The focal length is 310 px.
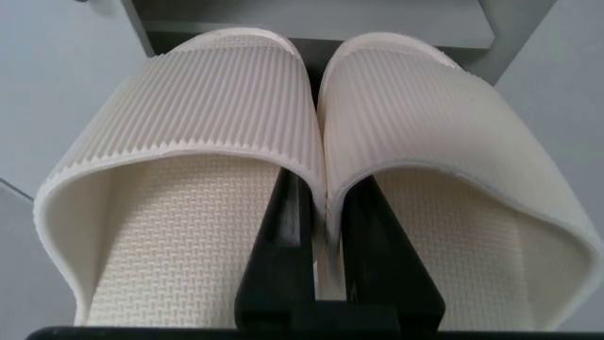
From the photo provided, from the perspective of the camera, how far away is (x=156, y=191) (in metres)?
0.220
